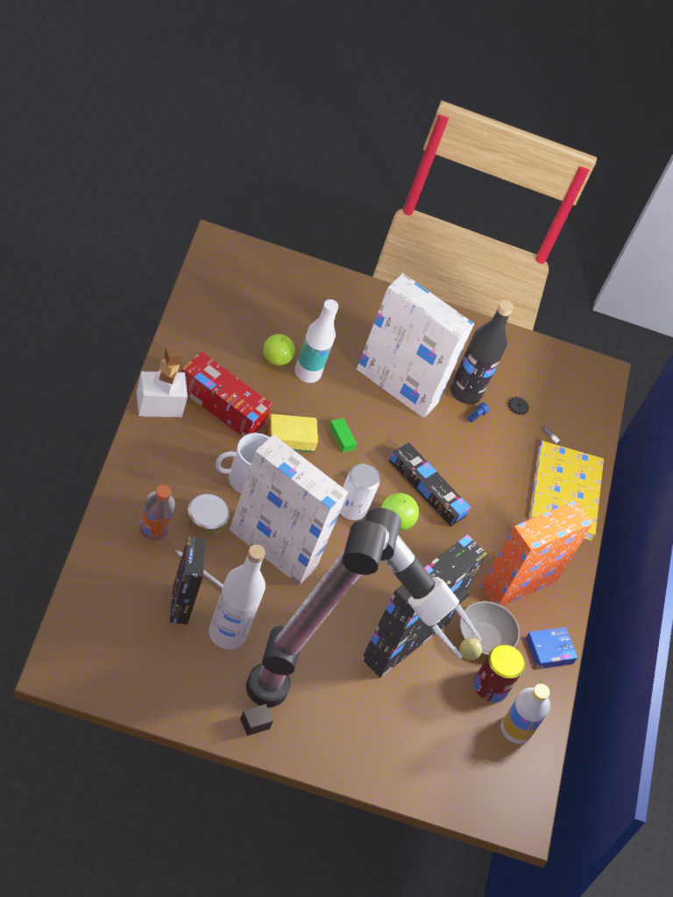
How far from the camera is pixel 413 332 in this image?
385.3 cm

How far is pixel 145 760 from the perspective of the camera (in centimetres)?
429.7

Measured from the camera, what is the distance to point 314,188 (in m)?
5.512

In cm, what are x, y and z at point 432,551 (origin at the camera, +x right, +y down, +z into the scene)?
(20.0, 21.5, 380.1)

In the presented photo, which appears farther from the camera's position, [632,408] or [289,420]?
[632,408]

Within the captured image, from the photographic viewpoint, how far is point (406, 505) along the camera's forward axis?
3.763 metres

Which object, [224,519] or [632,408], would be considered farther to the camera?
[632,408]

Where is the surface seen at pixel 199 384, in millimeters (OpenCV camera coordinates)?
(-289, -136, 3839)

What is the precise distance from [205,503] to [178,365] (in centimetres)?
29.2

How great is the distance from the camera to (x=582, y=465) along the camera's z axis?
13.111 ft

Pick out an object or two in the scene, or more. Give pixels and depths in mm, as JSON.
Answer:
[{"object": "can", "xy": [359, 490], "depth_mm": 3710}, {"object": "book", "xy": [566, 482], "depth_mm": 3959}]

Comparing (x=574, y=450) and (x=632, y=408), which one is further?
(x=632, y=408)

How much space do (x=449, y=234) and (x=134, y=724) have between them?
6.397ft

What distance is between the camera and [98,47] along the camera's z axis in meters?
5.652

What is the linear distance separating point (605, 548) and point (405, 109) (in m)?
2.105

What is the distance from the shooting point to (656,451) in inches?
158.32

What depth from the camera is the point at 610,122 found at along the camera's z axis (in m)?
5.998

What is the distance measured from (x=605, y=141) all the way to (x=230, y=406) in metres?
2.554
